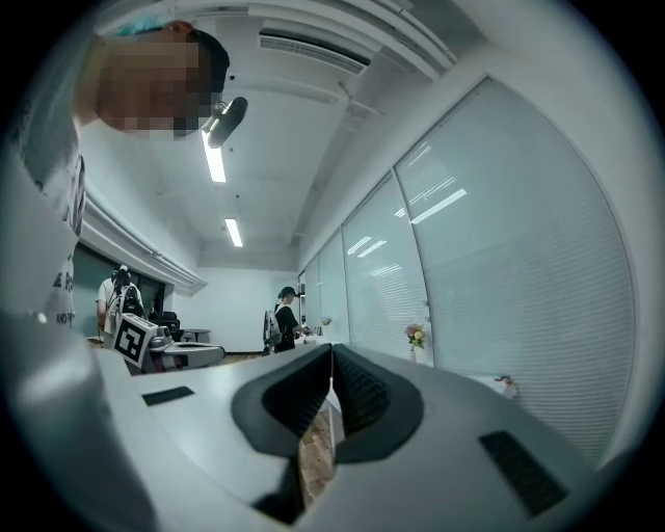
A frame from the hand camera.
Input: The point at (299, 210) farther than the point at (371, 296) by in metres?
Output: I'd say 2.12 meters.
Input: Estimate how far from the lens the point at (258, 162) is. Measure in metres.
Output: Depth: 2.23 meters.
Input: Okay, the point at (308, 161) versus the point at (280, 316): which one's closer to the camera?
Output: Should be the point at (280, 316).
